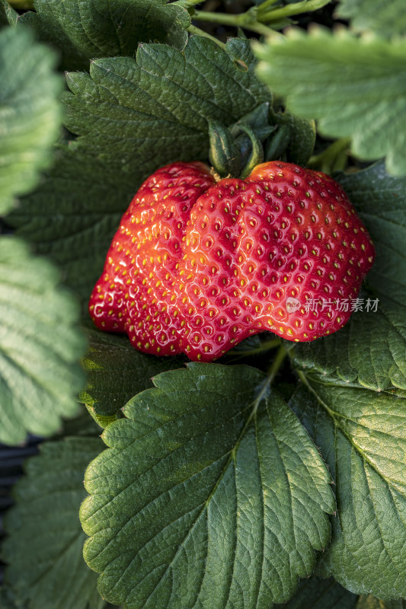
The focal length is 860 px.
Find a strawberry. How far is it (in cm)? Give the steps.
Pixel: (231, 259)
Endpoints: (96, 285), (368, 234)
Size in the image = √((368 - 96)² + (285 - 234)²) = 277 px
Actual size ≈ 5.8 cm
Depth = focal length · actual size / size in the image = 860 · 5.8 / 277 = 18.0 cm
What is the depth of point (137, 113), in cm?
18.9
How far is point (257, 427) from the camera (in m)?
0.190
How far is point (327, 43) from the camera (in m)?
0.134
